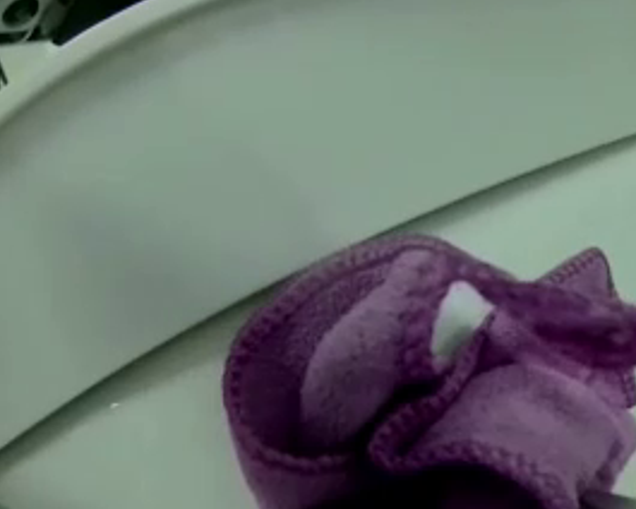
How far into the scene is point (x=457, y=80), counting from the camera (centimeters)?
9 cm
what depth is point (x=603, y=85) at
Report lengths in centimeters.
10 cm
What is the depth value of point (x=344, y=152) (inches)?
4 in
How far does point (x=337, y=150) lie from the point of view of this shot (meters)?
0.09 m
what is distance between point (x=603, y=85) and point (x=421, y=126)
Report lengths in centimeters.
7 cm
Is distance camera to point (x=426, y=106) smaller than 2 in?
no
